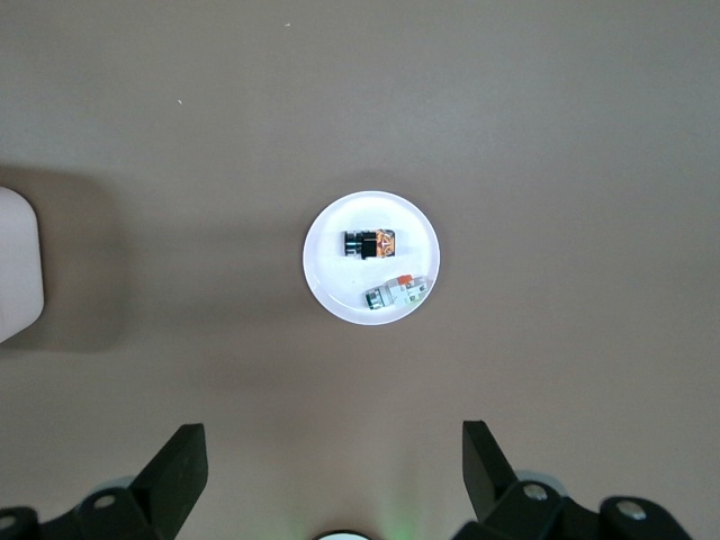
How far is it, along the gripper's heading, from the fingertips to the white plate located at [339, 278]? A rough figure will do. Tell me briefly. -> 45 centimetres forward.
